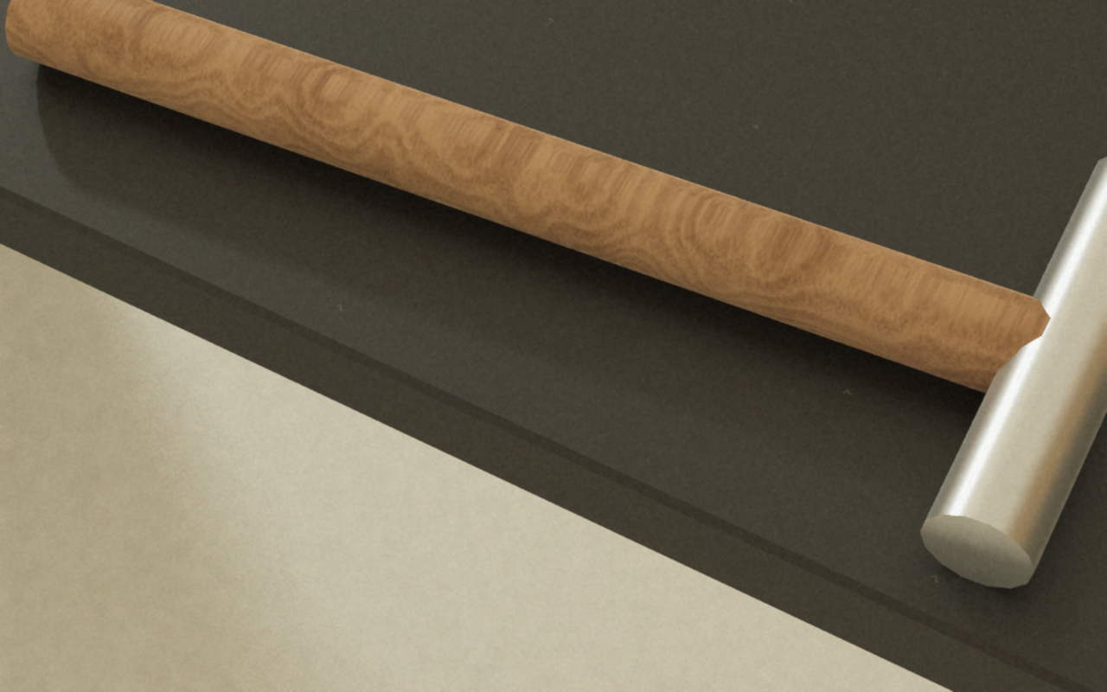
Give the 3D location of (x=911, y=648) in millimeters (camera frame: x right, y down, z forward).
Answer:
(82, 69, 652)

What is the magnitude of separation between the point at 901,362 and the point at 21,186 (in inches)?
9.14

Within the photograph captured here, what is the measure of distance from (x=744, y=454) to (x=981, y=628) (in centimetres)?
7.1

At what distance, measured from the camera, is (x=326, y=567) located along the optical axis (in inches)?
65.07

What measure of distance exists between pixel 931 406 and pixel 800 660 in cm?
93.8

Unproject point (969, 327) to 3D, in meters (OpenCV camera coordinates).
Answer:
(0.096, -0.004, 0.654)

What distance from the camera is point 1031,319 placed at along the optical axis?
652 millimetres

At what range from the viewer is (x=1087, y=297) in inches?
25.71

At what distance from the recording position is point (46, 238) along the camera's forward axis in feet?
2.416

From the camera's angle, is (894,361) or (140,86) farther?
(140,86)

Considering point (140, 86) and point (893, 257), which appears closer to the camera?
point (893, 257)

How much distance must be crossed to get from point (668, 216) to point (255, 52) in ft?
0.388

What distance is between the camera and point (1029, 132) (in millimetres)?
715

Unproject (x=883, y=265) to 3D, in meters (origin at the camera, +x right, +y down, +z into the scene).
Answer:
(0.077, -0.019, 0.664)

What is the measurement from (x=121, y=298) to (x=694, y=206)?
0.160 metres

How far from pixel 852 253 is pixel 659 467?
68 mm

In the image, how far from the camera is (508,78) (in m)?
0.739

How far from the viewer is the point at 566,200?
686 millimetres

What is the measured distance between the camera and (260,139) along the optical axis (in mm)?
723

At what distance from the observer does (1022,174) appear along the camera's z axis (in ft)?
2.322
